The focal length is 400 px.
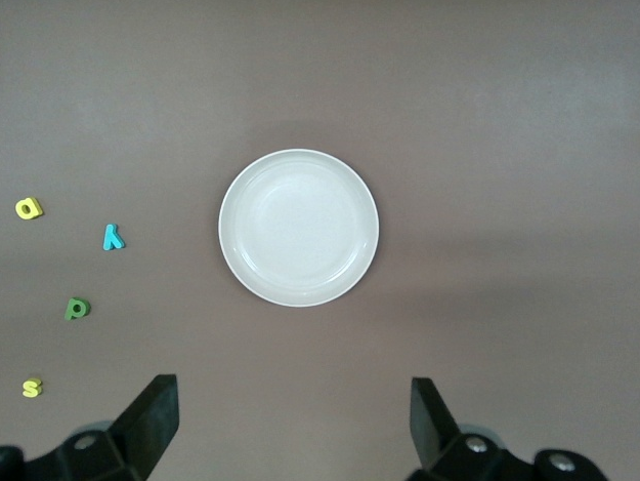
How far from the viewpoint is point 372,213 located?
1.621ft

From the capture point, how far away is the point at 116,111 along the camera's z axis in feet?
1.60

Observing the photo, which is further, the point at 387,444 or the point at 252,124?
the point at 387,444

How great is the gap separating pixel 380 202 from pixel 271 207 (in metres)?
0.14

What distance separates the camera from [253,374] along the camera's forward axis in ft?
1.82

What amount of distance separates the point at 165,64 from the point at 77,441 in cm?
47.4

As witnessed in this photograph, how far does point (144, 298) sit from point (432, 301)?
389mm

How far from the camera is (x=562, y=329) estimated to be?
1.794 ft

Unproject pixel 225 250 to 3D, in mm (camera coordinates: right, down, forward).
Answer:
(-118, 13, 499)

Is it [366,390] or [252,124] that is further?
[366,390]

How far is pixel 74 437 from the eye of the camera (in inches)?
4.17

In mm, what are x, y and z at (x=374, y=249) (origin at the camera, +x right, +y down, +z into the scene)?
(68, 12, 500)

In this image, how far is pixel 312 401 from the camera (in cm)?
56.3

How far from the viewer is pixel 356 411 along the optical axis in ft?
1.86

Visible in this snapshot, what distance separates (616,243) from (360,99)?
394mm

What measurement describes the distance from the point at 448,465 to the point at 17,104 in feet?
1.97

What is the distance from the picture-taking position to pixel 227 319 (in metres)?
0.54

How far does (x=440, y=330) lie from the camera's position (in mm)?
545

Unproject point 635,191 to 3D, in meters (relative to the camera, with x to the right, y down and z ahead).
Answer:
(0.416, -0.065, 0.513)

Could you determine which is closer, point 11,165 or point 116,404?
point 11,165

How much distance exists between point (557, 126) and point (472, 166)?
0.387 ft
